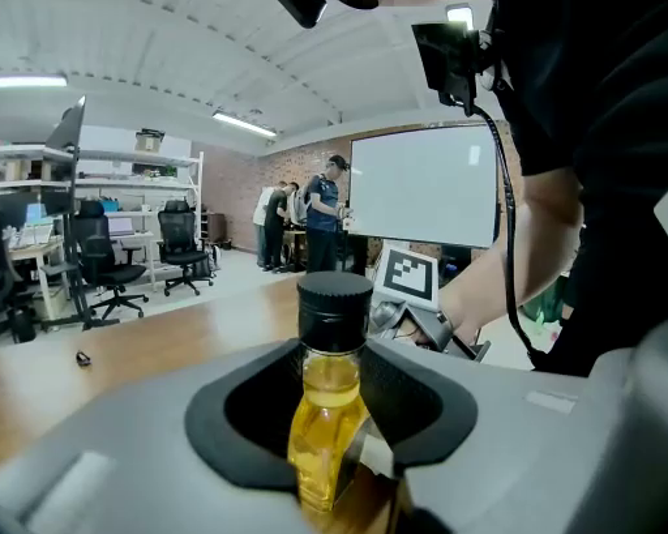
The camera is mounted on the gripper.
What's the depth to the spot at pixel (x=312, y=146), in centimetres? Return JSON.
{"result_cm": 339.0}
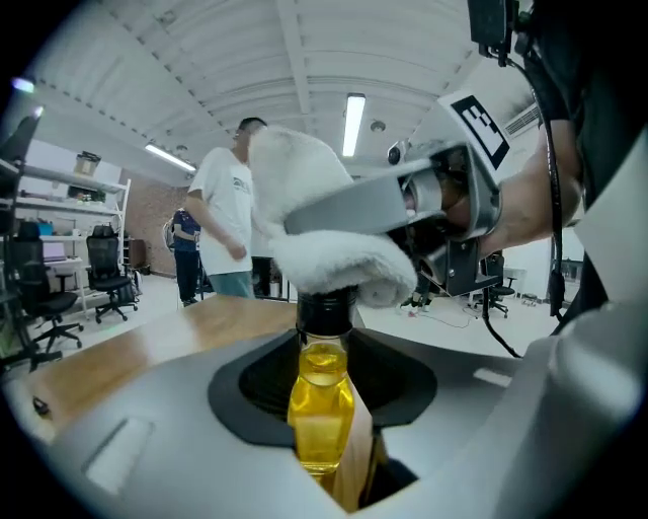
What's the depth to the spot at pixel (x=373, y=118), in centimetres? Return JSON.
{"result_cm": 178.5}
